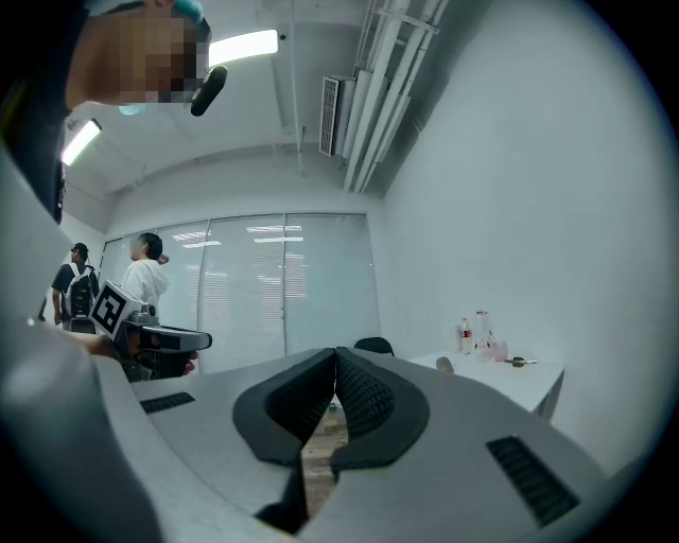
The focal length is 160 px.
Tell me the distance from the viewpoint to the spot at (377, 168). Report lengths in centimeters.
234.4 centimeters
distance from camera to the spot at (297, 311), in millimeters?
1734 millimeters
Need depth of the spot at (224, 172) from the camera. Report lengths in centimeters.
207.2 centimeters
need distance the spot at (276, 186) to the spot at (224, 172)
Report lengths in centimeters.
104.0 centimeters
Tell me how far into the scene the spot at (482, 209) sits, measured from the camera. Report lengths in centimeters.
75.5 centimeters
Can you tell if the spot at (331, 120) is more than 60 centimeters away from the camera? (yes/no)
yes
